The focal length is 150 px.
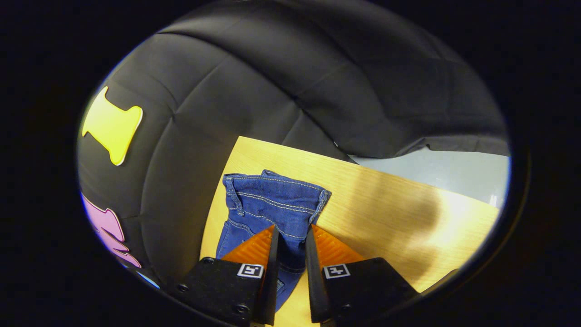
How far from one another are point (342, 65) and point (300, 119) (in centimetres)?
29.9

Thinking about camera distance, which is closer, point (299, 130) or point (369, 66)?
point (369, 66)

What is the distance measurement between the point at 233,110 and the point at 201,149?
0.155 meters

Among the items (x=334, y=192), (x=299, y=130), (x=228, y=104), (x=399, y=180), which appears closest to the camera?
(x=399, y=180)

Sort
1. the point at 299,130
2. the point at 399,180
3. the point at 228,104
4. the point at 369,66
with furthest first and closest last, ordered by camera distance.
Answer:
the point at 299,130, the point at 228,104, the point at 369,66, the point at 399,180

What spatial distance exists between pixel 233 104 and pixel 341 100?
327 mm

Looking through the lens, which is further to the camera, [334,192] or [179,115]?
[179,115]

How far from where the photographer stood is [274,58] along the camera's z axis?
30.9cm

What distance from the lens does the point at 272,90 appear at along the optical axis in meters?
0.430

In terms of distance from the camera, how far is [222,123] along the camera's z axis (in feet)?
1.170

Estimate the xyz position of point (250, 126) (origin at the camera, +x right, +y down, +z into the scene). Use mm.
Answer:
(-124, -139, 415)

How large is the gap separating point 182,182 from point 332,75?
523mm

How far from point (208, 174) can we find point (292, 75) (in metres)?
0.414

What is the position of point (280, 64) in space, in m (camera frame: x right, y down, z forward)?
(-0.032, -0.349, 0.330)

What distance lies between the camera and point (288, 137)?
0.523 m

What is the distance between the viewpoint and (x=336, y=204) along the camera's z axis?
4.90 inches

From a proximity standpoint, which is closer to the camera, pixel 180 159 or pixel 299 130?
pixel 180 159

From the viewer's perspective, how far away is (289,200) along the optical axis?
129 mm

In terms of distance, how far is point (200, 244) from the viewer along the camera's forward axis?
1.074 ft

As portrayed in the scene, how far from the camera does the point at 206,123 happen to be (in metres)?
0.329

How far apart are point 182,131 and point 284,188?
0.343 metres

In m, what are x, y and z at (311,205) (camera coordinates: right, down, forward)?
(0.018, 0.039, 0.124)

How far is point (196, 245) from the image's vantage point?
12.39 inches
